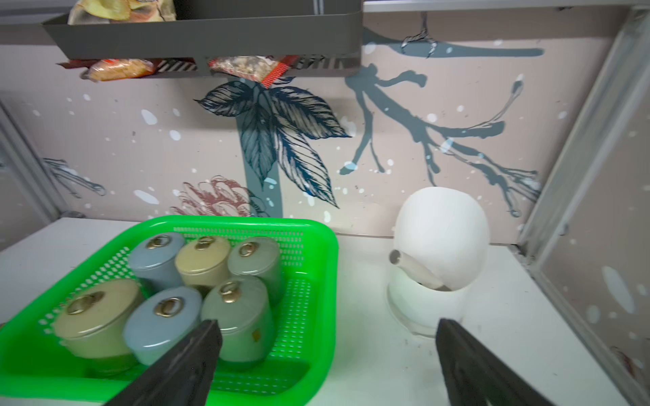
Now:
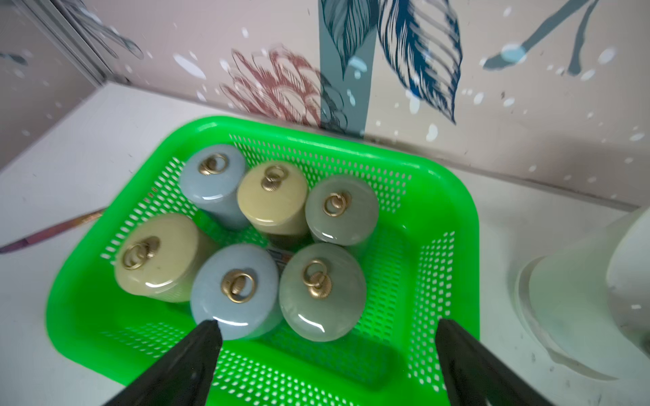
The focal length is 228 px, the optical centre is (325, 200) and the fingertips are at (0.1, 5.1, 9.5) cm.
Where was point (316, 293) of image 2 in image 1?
[229, 300]
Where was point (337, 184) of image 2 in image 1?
[249, 240]
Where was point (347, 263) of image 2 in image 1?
[253, 281]
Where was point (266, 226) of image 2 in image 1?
[196, 275]
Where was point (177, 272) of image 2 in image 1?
[115, 314]
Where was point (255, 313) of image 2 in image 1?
[180, 323]
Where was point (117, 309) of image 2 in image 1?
[45, 364]
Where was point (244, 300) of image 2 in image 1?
[172, 314]
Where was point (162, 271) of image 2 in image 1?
[101, 313]
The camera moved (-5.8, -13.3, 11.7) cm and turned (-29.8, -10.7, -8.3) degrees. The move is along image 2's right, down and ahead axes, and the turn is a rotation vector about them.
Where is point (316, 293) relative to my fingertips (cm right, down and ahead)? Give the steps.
Match in image 1: (229, 300)
Lens distortion: small
Corrected for the turn = (229, 300) rotated by (29.8, 10.7, 8.3) degrees = (278, 164)
Parallax in y = 164 - 293 = -129 px
Pixels from centre = 164 - 200 = -36 px
Depth = (focal length × move down - pixels from centre × move ahead) / parallax = (228 × (-13.3) - (-36) × 11.7) / (-129) = (-3032.4 - (-421.2)) / (-129) = -2611.2 / (-129) = 20.2 cm
Right of the camera ≈ -0.8 cm
Down from the camera ≈ 7.7 cm
Offset = (right, down, depth) - fingertips = (-0.8, 7.7, 20.2) - (0.1, 5.1, 9.5) = (-0.9, 2.6, 10.7) cm
Between the fingers? no
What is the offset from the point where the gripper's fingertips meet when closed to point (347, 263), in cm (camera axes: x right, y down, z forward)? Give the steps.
Match in image 1: (253, 281)
Lens distortion: small
Corrected for the turn = (253, 281) rotated by (29.8, 10.7, 8.3) degrees = (298, 151)
Parallax in y = 151 - 263 = -112 px
Pixels from centre = 151 - 200 = -49 px
Depth = (focal length × move down - pixels from centre × move ahead) / parallax = (228 × (-13.3) - (-49) × 11.7) / (-112) = (-3032.4 - (-573.3)) / (-112) = -2459.1 / (-112) = 22.0 cm
Right of the camera ≈ 2.2 cm
Down from the camera ≈ 5.7 cm
Offset = (right, down, depth) - fingertips = (2.2, 5.7, 22.0) - (0.1, 5.1, 9.5) = (2.1, 0.6, 12.5) cm
Between the fingers? no
